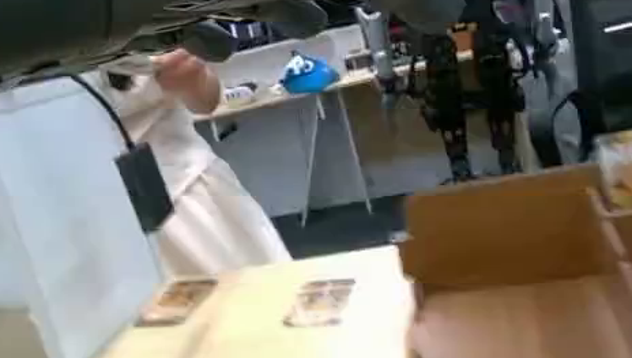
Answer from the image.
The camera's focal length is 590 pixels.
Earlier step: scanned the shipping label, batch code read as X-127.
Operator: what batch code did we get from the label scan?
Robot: The batch code was X-127.
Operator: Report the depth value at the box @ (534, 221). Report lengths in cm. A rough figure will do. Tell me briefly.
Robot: Looks like 33 cm.
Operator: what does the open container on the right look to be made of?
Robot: Brown cardboard
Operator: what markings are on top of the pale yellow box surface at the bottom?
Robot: Brownish printed or labelled patches
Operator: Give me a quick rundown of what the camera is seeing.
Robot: It's an indoor workspace with boxes in the foreground, one of them open on the right. A person in light clothing stands on the left, and a table with a blue item on it runs along the back wall. Dark robot hardware hangs in from the top of the view.
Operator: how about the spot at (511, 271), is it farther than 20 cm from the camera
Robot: Yes.
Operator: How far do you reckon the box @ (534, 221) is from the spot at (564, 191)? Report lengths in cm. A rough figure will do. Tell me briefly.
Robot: 2 cm or so.
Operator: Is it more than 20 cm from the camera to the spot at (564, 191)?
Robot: Yes.
